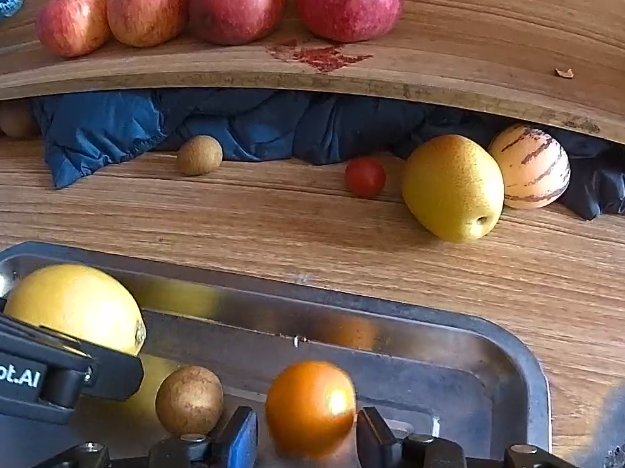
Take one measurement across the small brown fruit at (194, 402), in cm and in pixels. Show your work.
True size ≈ 2.7 cm
Edge pixels: (155, 396), (224, 407)
Size in the image = √((224 - 155)² + (407 - 396)²) = 70 px
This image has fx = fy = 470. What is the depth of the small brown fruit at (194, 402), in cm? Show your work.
Depth = focal length · true size / size in the image = 470 · 2.7 / 70 = 18.1 cm
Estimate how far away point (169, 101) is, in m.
0.29
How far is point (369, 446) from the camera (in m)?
0.12
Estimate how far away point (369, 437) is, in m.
0.12
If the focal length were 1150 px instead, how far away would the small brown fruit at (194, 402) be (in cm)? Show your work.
Depth = focal length · true size / size in the image = 1150 · 2.7 / 70 = 44.4 cm
